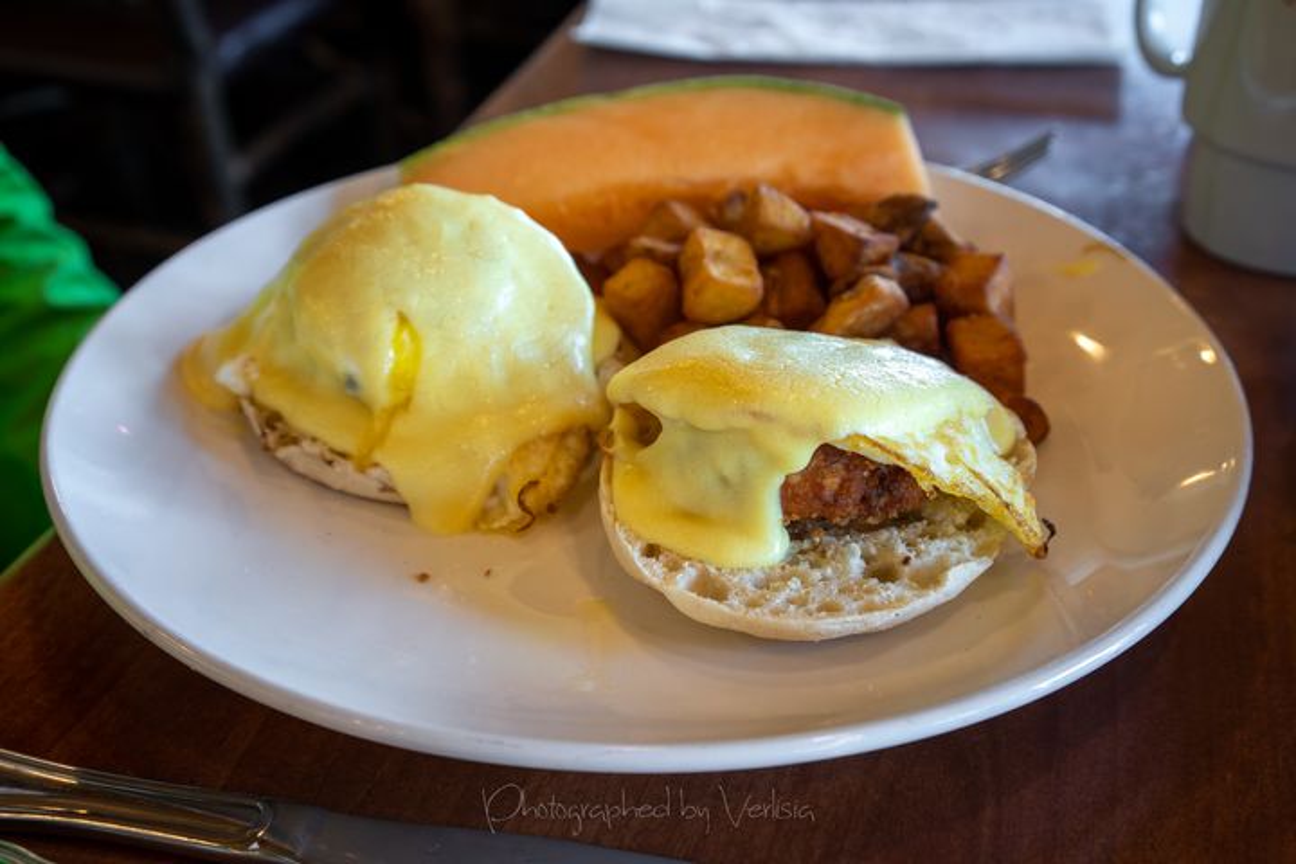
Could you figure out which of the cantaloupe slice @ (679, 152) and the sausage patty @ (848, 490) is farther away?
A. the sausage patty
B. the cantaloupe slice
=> B
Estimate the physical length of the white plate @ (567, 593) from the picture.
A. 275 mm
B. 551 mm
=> A
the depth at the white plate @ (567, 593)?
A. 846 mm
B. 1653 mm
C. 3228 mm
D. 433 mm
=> D
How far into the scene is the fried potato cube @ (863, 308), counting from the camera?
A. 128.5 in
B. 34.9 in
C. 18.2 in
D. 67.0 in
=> C
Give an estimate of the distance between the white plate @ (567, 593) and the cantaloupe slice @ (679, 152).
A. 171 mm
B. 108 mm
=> A
